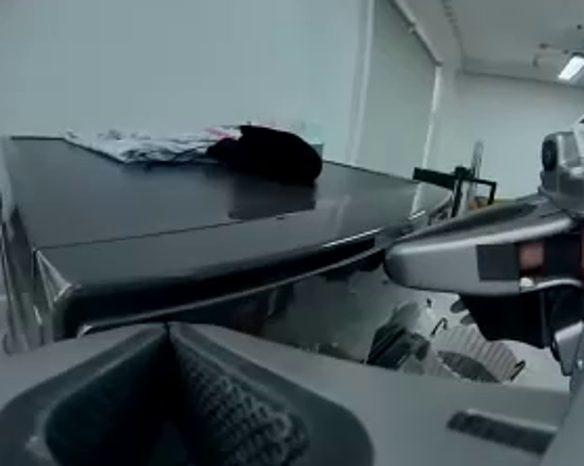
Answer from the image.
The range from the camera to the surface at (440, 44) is 167.1 inches.
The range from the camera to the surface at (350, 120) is 84.9 inches.
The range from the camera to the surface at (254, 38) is 45.3 inches.
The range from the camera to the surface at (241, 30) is 42.3 inches.
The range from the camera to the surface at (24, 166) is 7.8 inches.
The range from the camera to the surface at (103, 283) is 4.3 inches.
